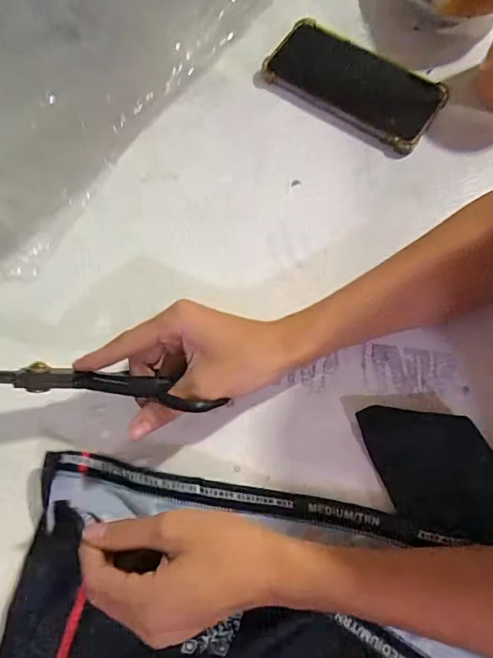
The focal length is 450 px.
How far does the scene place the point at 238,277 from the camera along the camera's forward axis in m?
0.392

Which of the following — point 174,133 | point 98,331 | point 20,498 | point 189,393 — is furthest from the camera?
point 174,133

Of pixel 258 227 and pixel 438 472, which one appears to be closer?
pixel 438 472

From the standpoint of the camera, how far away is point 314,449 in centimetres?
34.6

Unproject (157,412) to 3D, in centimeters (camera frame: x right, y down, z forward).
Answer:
(-5.9, 5.5, 30.3)

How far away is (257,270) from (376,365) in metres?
0.127

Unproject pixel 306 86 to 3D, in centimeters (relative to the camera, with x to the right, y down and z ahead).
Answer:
(5.7, -23.1, 43.3)

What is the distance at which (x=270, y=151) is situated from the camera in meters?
0.424

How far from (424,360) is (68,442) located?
28.8cm

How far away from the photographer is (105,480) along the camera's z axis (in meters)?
0.340

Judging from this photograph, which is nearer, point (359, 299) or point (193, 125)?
point (359, 299)

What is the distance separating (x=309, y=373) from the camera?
363 mm

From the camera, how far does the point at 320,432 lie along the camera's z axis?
1.150 feet

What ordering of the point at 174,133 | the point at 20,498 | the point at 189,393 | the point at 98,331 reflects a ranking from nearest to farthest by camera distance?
the point at 189,393, the point at 20,498, the point at 98,331, the point at 174,133

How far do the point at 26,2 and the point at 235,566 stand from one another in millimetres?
523

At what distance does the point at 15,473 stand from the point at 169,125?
32.7cm

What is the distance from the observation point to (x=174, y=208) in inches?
16.21

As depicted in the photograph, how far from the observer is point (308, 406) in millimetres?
357

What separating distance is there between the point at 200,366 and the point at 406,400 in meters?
0.167

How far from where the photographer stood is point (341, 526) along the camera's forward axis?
323mm

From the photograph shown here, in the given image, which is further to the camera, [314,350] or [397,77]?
[397,77]

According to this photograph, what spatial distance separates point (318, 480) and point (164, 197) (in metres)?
0.275

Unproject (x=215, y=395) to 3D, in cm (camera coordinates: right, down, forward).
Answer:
(-2.1, 4.5, 30.6)
